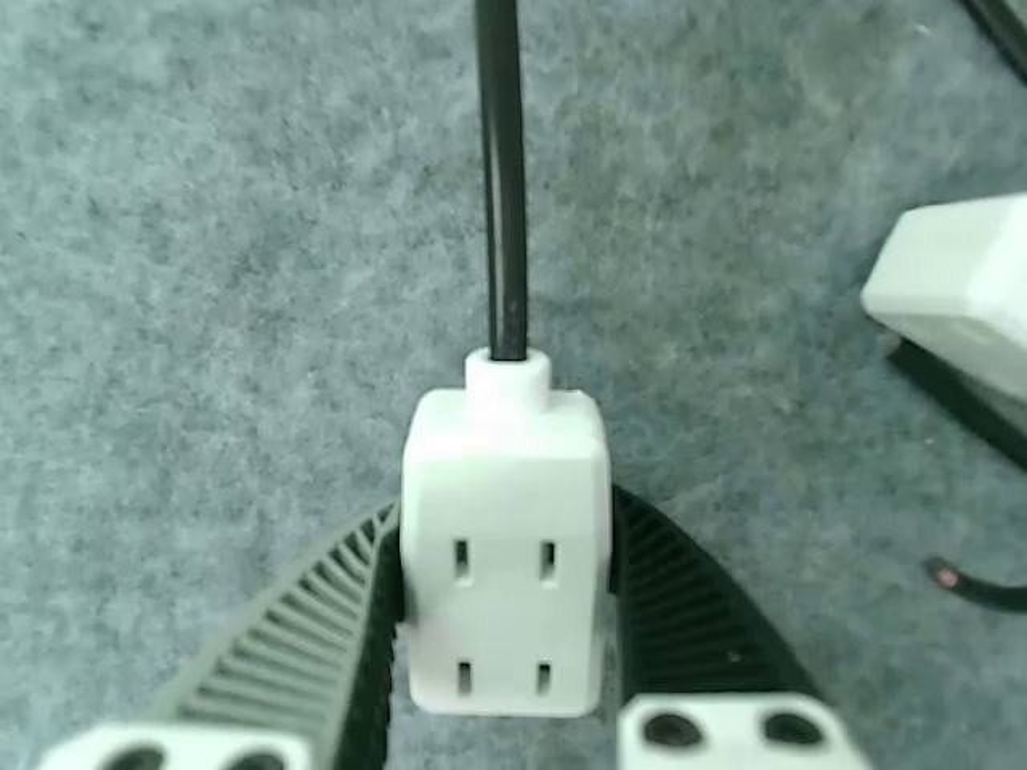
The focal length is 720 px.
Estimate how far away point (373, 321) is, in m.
0.136
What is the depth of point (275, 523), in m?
0.138
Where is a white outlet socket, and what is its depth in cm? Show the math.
Location: (506, 466)
Endpoints: (400, 532), (610, 532)
Apparent size = 610 - 400 = 210 px
True size: about 3.0 cm
Depth = focal length * true size / apparent size = 720 * 3.0 / 210 = 10.3 cm
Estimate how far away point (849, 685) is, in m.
0.149
